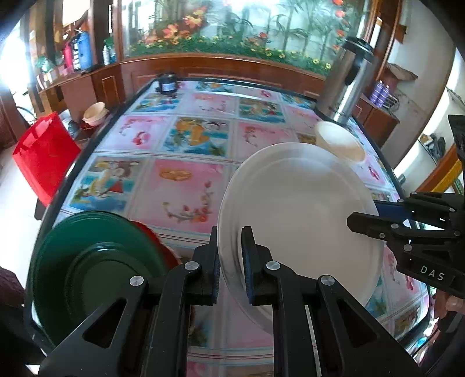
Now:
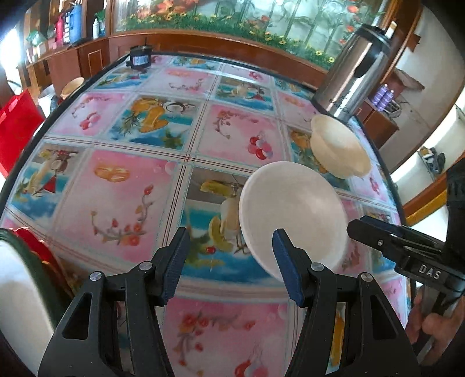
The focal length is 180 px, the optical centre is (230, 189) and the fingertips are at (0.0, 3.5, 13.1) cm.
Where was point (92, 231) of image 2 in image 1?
[166, 216]
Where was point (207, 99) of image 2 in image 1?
[234, 118]
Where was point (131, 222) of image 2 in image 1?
[199, 206]
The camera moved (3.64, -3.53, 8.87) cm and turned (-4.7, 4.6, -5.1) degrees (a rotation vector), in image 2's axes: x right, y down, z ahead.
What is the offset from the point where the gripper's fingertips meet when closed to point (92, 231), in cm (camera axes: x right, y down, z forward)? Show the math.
Same point in image 1: (166, 216)
Lens distortion: too large to triangulate
Depth by eye ≈ 14.4 cm
Right of the camera ≈ -14.6 cm
Down from the camera ≈ 4.4 cm
From the fingertips = (right, down, depth) - fingertips = (-14.6, 4.4, 14.4) - (0.0, 3.5, 13.1) = (-14.6, 0.9, 1.3) cm
Between the fingers? no
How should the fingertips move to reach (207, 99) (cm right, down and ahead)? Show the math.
Same point in image 1: (234, 118)
Lens distortion: too large to triangulate
Depth by eye ≈ 30.3 cm
Right of the camera ≈ -4.2 cm
Down from the camera ≈ -16.8 cm
From the fingertips = (right, down, depth) - fingertips = (-4.2, -16.8, 30.3) - (0.0, 3.5, 13.1) = (-4.2, -20.3, 17.2) cm
Between the fingers? no
